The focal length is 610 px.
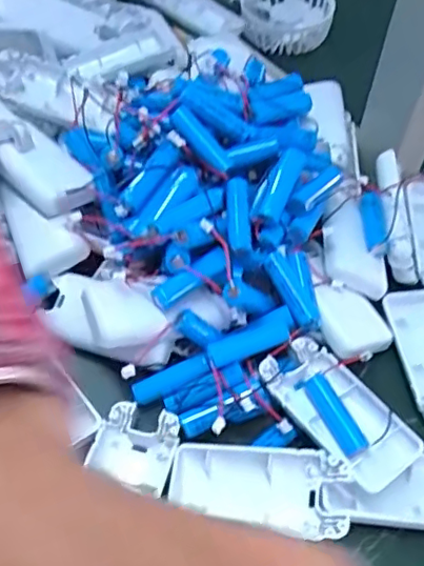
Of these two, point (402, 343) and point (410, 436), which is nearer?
point (410, 436)

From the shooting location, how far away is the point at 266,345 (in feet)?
1.141

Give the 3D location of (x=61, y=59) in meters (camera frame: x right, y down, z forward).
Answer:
(-0.113, -0.167, 0.482)

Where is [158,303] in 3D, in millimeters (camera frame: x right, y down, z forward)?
(-30, 12, 344)

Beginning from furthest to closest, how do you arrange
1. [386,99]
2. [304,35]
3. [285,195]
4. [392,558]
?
1. [304,35]
2. [386,99]
3. [285,195]
4. [392,558]

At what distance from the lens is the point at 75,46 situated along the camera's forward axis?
0.492m

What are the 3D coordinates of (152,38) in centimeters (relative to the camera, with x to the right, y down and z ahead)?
(-4.6, -18.9, 49.8)

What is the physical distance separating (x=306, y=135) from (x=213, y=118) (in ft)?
0.215

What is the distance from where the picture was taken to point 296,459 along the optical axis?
30.9 centimetres

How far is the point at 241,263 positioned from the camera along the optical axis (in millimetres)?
361

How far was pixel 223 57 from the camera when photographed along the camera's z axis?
439 mm

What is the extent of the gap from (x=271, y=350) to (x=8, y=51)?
27.8cm

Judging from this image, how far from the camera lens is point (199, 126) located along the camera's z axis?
399 millimetres

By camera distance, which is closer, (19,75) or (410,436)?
(410,436)

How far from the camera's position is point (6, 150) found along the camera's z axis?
410 millimetres

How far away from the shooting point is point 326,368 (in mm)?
352

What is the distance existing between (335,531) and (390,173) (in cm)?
25.3

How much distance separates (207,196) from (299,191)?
57 millimetres

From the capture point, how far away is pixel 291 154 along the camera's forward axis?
38.3cm

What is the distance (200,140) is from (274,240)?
83 millimetres

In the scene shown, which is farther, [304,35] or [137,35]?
[304,35]

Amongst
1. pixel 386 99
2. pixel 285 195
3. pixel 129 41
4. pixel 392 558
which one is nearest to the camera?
pixel 392 558
